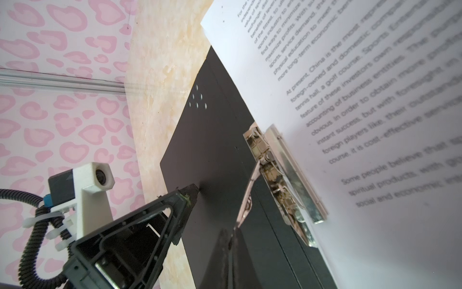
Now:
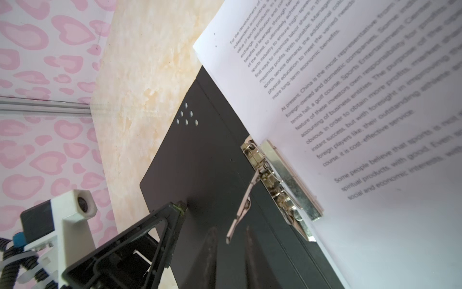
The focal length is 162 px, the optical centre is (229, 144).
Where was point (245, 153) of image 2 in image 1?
[247, 141]
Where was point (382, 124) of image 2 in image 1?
[413, 114]
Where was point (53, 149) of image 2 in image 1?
[95, 123]
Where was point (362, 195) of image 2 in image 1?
[375, 204]
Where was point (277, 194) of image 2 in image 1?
[278, 190]
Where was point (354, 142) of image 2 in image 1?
[371, 137]
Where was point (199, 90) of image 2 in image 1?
[208, 70]
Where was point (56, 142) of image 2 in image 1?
[98, 116]
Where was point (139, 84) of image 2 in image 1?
[159, 64]
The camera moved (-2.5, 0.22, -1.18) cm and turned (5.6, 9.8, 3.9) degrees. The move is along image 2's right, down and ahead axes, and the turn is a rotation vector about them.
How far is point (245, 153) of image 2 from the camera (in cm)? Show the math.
Same point in image 1: (247, 141)
Lens distortion: small
With the camera's turn undone = (247, 141) rotated by (-5.6, -9.8, -3.9) degrees = (220, 157)
Parallax in x = 220 - 245 = -25 px
Pixels from centre = 220 - 229 = -9 px
Depth = (focal length · move right - pixels from centre · move ahead) / parallax = (162 · (-2.5) - (-9) · (-1.18)) / (-25) = (-405 - 10.62) / (-25) = -415.62 / (-25) = 16.6 cm
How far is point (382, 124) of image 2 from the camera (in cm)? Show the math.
Same point in image 1: (413, 114)
Lens distortion: small
With the camera's turn undone = (413, 114) rotated by (-5.6, -9.8, -3.9) degrees = (356, 124)
Parallax in x = 356 - 382 = -26 px
Pixels from centre = 356 - 229 = 127 px
Depth = (focal length · move right - pixels from centre · move ahead) / parallax = (162 · (-2.5) - 127 · (-1.18)) / (-26) = (-405 - (-149.86)) / (-26) = -255.14 / (-26) = 9.8 cm
